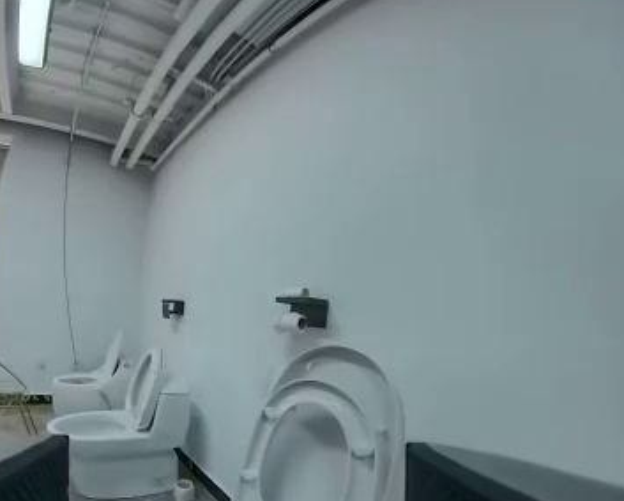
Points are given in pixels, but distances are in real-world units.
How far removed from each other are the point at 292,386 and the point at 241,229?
0.921 metres

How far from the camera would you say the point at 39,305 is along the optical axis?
1512 millimetres

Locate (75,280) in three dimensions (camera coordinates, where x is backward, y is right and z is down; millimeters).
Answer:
(-1802, -2112, 173)

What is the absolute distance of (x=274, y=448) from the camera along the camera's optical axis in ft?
1.936

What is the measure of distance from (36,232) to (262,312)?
229.6 cm

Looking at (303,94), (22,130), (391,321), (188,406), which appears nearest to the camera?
(391,321)

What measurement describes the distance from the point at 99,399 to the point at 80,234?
5.188 feet

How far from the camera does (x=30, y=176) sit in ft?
5.329

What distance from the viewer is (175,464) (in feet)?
3.221

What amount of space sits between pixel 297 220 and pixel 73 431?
1.453 meters

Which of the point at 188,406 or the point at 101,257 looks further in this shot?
the point at 101,257

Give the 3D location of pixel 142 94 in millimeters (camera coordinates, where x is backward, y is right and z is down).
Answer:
(-1564, -1084, -1163)

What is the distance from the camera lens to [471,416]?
1.862 feet

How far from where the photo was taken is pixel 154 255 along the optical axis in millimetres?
2095

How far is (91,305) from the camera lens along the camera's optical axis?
1868 mm

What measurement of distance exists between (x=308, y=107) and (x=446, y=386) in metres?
1.192

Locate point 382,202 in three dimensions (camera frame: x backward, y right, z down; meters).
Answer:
(-0.889, 0.224, -0.152)

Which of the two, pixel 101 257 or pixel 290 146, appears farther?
pixel 101 257

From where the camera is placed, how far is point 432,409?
2.054 ft

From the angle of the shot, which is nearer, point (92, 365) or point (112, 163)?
point (92, 365)

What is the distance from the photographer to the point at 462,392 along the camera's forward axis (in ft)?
1.972

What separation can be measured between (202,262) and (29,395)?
208.0 cm

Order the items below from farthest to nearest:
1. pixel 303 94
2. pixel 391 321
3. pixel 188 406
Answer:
1. pixel 303 94
2. pixel 188 406
3. pixel 391 321
